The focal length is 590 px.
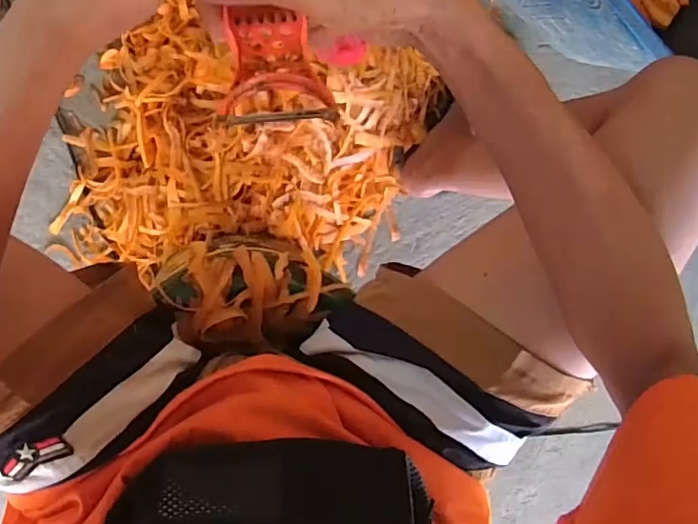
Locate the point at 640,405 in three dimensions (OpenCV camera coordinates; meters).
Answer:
(0.172, 0.081, 0.301)

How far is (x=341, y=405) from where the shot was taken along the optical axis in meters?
0.399

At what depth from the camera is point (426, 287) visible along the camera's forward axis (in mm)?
445

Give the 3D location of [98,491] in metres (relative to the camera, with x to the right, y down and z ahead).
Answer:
(-0.160, 0.162, 0.355)

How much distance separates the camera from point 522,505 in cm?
104.0

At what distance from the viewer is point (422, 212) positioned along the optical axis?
0.864m

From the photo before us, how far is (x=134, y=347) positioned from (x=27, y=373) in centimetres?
8.9

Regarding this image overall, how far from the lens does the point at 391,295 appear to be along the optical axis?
461 millimetres

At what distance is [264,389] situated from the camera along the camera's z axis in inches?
15.50

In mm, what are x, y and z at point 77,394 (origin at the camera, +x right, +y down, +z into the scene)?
(-177, 93, 359)

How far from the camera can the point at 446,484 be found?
15.48 inches

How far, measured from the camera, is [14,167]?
0.236 meters

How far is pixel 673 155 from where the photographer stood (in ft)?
1.162
